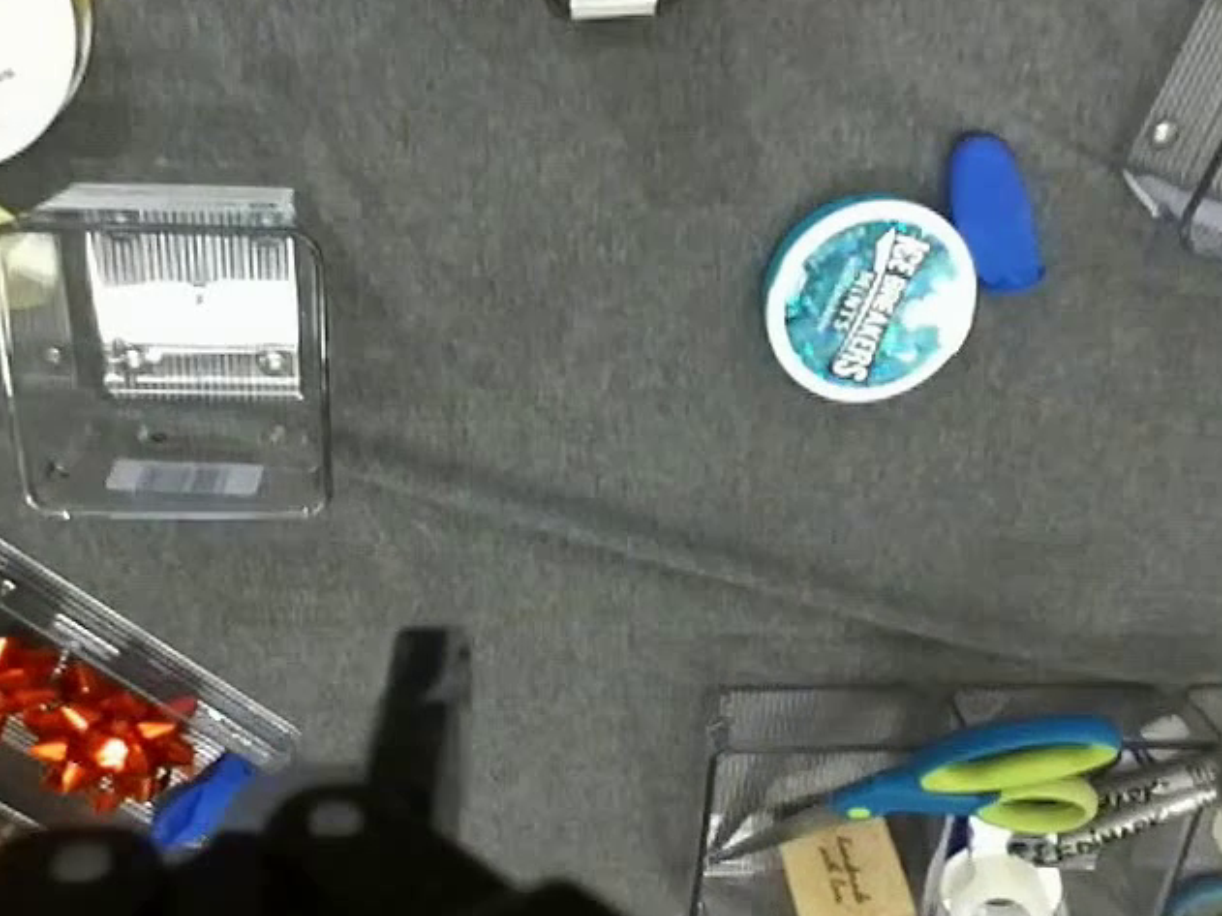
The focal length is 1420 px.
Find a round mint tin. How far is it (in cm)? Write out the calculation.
Position in the image: (868, 303)
Endpoints: (765, 300), (975, 300)
Apparent span = 975 - 765 = 210 px
Physical span: about 7.7 cm
Depth = focal length * physical span / apparent span = 1420 * 7.7 / 210 = 52.1 cm
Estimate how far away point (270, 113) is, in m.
0.48
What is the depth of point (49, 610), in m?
0.57
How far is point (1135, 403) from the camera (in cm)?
57.1
